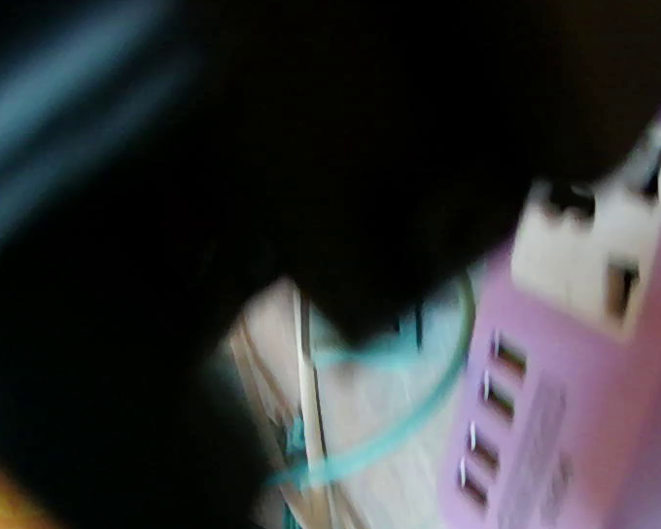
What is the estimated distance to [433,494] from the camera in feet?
0.665

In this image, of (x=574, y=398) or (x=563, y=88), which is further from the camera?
(x=574, y=398)

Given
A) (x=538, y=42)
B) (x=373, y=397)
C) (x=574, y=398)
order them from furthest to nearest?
(x=373, y=397)
(x=574, y=398)
(x=538, y=42)

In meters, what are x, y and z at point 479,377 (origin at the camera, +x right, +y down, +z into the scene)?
(0.030, 0.023, 0.129)

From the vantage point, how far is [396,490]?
0.224m

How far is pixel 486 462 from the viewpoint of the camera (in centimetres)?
12.6

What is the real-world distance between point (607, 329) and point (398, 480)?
0.469ft

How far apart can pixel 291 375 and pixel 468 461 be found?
204mm

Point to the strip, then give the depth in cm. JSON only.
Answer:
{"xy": [660, 330], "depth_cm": 8.9}

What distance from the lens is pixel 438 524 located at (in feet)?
0.649

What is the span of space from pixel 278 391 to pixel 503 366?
0.232m

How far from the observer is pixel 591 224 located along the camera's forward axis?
4.05 inches

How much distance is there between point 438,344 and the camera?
204 millimetres

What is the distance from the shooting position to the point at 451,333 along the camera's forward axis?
199 mm

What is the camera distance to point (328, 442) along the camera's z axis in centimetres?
28.0

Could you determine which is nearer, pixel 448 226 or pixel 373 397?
pixel 448 226

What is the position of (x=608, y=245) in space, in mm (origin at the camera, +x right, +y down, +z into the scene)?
(45, -3, 99)

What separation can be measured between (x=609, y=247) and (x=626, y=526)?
4.9 cm
